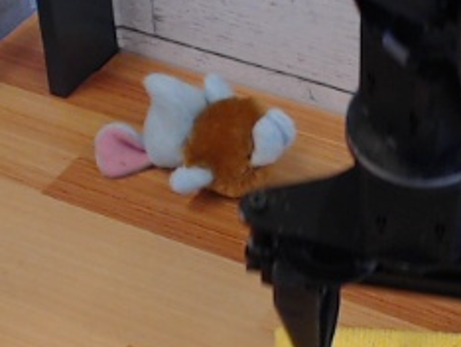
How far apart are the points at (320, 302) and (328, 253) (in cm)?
1.5
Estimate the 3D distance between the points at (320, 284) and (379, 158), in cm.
6.5
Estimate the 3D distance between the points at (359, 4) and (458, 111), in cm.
3.5
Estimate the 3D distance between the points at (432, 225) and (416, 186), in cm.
2.9
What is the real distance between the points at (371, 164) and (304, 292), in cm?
6.9
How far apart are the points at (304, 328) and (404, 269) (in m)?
0.050
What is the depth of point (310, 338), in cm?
38.1
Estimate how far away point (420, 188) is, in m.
0.298
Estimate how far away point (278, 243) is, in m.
0.364
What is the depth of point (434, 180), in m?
0.296
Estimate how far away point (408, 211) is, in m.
0.321
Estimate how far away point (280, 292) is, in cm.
36.0
